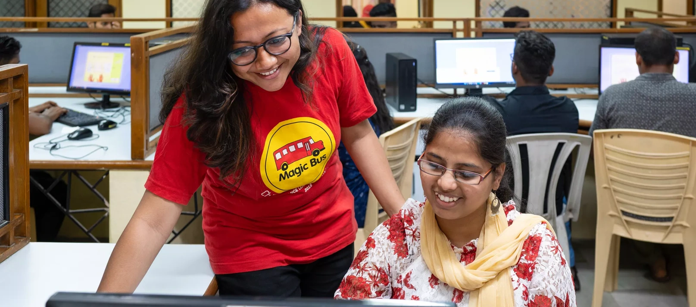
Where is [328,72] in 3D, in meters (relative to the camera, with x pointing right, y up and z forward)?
(-0.04, 0.17, 1.33)

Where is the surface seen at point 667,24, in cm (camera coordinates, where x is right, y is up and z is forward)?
(221, 89, 444)

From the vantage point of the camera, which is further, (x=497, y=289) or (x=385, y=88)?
(x=385, y=88)

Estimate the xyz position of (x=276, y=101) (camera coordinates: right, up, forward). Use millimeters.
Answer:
(-141, 101, 1256)

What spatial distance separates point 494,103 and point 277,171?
154cm

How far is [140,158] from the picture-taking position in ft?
7.81

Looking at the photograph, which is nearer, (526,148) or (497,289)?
(497,289)

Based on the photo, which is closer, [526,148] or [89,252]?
[89,252]

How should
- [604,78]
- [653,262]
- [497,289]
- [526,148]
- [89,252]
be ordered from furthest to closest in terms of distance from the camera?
[604,78] > [653,262] > [526,148] > [89,252] > [497,289]

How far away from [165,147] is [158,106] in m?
1.48

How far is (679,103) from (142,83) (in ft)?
6.92

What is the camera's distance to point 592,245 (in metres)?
3.34

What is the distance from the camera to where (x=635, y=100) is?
267 centimetres

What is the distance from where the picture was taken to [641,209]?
2.43 m

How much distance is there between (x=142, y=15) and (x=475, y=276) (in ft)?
20.3

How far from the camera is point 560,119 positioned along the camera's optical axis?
101 inches

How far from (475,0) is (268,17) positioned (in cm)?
588

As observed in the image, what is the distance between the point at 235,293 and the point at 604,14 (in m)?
6.33

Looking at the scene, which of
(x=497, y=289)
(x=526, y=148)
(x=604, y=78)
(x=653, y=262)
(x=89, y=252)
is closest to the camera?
(x=497, y=289)

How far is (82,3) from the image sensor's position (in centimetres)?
655

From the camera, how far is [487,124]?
1.19m

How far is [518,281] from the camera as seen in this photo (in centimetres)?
115

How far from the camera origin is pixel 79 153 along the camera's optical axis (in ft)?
8.41
